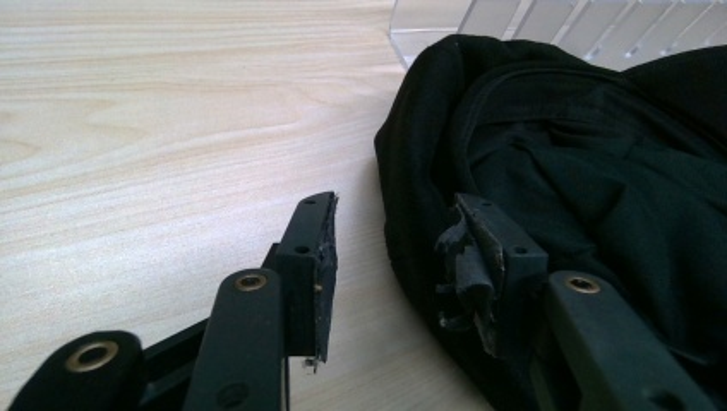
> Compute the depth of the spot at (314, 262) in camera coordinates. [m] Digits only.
0.076
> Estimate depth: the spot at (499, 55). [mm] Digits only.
184
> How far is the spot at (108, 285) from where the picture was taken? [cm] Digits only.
14.0
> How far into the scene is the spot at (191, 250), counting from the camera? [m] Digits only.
0.153
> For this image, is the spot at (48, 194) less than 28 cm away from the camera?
Yes.
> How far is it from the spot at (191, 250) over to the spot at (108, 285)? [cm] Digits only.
3.1
